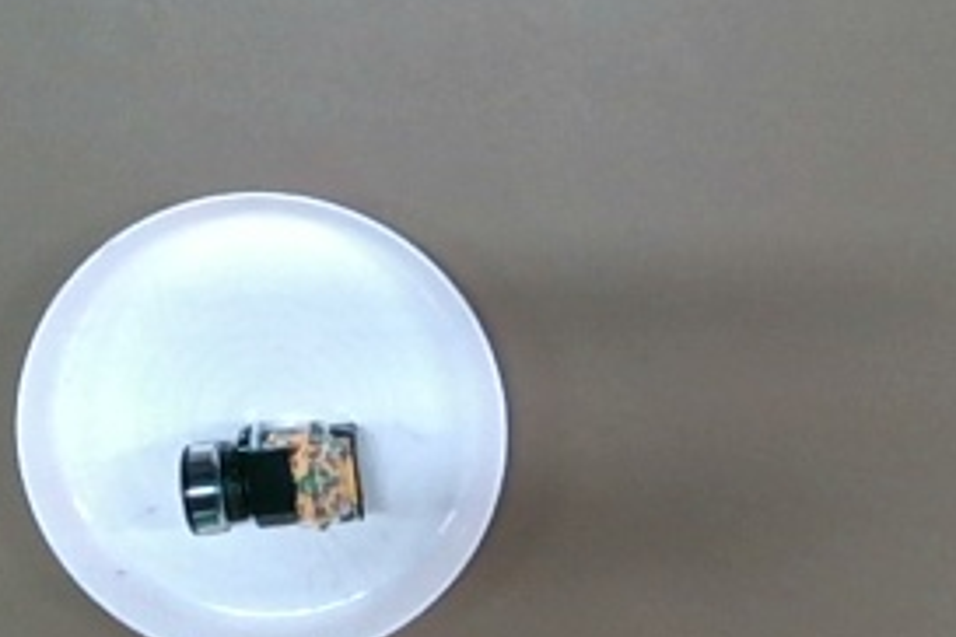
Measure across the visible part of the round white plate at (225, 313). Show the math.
Real span ≈ 18.5 cm
Edges: (19, 428), (506, 428)
Span in pixels = 506 - 19 = 487 px
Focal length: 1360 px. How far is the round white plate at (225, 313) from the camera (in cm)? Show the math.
Depth = focal length * real span / span in pixels = 1360 * 18.5 / 487 = 51.7 cm
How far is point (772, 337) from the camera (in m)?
0.53
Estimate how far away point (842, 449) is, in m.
0.54
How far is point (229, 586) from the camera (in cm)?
53.8
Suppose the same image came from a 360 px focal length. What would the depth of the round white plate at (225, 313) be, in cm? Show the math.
Depth = focal length * real span / span in pixels = 360 * 18.5 / 487 = 13.7 cm
